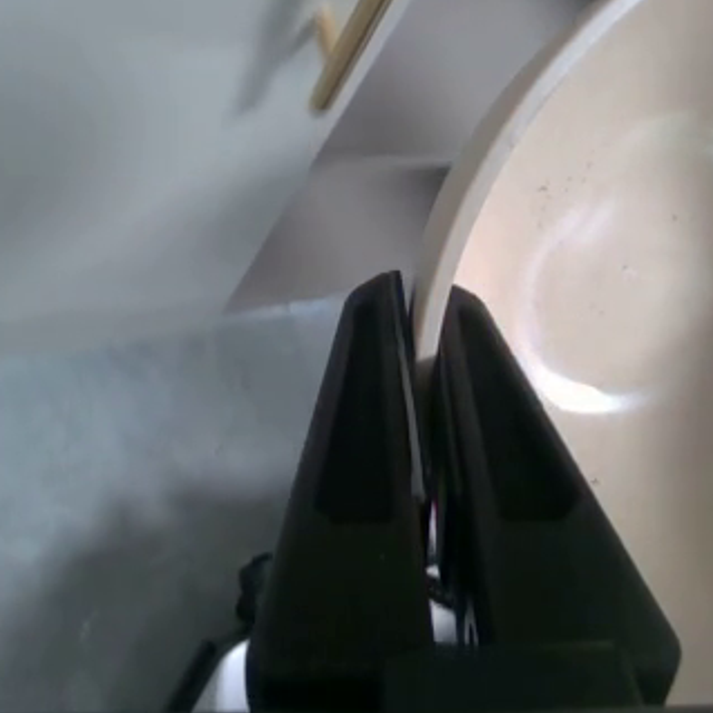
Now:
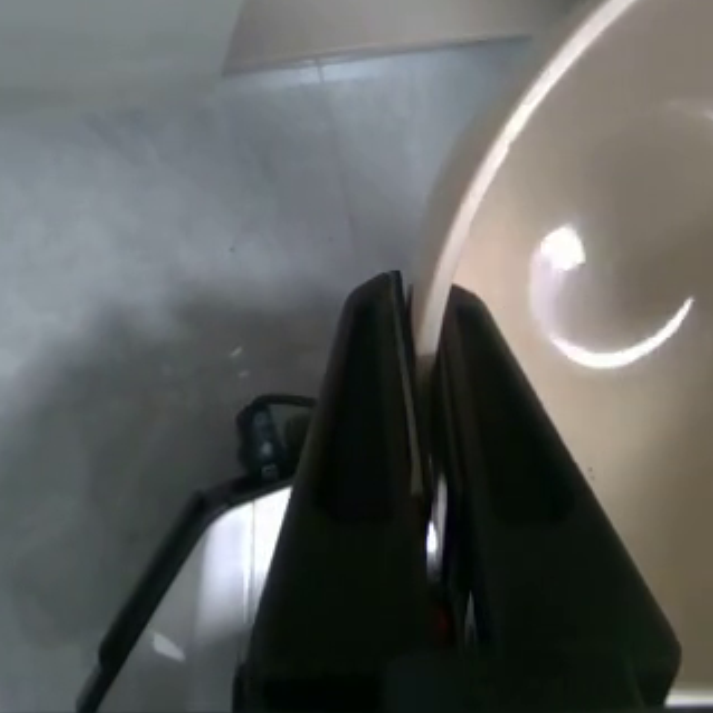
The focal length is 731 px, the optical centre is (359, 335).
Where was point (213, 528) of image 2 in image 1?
[223, 664]
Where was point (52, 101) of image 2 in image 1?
[97, 334]
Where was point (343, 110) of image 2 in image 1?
[305, 336]
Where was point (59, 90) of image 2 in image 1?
[105, 326]
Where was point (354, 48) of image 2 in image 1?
[317, 291]
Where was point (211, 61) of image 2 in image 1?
[217, 303]
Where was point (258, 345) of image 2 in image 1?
[240, 529]
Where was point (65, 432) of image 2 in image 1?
[73, 613]
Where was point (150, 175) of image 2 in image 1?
[154, 390]
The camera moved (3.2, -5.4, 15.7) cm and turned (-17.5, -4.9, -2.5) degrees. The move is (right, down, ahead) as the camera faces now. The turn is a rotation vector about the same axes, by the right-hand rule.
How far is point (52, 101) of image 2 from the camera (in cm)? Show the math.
In image 1: (97, 334)
Lens distortion: small
With the camera's turn undone = (97, 334) rotated by (17.5, 4.9, 2.5) degrees = (160, 96)
Shift in x = 160 - 52 = 108 px
Pixels from centre = 160 - 359 = -199 px
Depth = (focal length * move right - pixels from centre * move ahead) / shift = (731 * 3.2 - (-199) * 15.7) / 108 = (2339.2 - (-3124.3)) / 108 = 5463.5 / 108 = 50.6 cm
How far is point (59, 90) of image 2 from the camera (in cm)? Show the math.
In image 1: (105, 326)
Lens distortion: small
With the camera's turn undone = (105, 326) rotated by (17.5, 4.9, 2.5) degrees = (168, 88)
Shift in x = 168 - 59 = 109 px
Pixels from centre = 168 - 359 = -191 px
Depth = (focal length * move right - pixels from centre * move ahead) / shift = (731 * 3.2 - (-191) * 15.7) / 109 = (2339.2 - (-2998.7)) / 109 = 5337.9 / 109 = 49.0 cm
